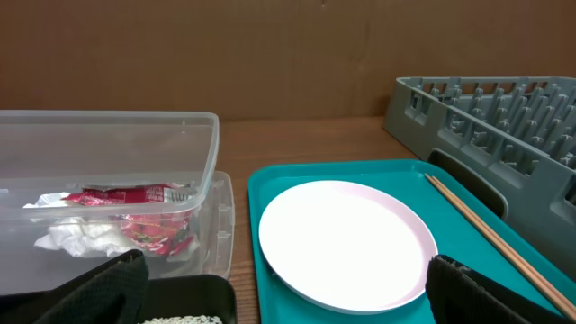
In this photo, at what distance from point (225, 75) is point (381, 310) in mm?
474

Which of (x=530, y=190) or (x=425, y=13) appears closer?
(x=530, y=190)

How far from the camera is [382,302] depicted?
260mm

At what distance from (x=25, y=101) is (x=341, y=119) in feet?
1.97

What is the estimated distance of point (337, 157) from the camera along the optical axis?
498 millimetres

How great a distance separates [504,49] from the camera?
0.67m

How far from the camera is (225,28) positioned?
1.700 ft

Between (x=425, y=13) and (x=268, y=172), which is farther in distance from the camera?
(x=425, y=13)

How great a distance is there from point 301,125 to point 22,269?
1.543 feet

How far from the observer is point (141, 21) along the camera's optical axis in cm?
48.6

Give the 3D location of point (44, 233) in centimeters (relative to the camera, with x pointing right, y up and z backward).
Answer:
(-20.1, -5.8, -23.8)

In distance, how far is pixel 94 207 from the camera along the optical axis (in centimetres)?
21.4

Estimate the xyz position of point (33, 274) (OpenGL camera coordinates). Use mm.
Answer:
(-215, -94, -243)

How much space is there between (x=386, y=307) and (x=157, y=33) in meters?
0.53

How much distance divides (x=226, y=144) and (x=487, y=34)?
614 millimetres

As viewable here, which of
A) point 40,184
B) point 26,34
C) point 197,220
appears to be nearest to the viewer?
point 197,220

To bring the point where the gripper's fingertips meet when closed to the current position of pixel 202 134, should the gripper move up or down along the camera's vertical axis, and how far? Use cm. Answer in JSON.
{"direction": "up", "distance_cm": 7.0}

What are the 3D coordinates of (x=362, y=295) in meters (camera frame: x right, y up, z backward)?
(0.066, -0.121, -0.266)

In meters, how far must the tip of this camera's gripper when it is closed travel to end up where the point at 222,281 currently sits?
0.15

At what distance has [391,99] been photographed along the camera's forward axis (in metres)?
0.59

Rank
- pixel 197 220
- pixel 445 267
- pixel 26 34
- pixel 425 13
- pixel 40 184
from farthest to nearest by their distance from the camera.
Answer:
pixel 425 13
pixel 26 34
pixel 40 184
pixel 197 220
pixel 445 267

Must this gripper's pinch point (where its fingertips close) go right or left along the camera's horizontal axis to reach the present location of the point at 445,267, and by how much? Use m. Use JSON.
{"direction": "right", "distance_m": 0.047}

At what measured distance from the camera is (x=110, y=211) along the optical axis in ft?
0.69

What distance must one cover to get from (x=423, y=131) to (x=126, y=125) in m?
0.46

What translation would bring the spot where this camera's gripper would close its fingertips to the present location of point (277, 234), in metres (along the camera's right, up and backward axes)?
(-0.012, -0.044, -0.222)

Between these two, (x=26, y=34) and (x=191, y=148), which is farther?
(x=26, y=34)

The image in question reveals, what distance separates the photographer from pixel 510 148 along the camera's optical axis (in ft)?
1.21
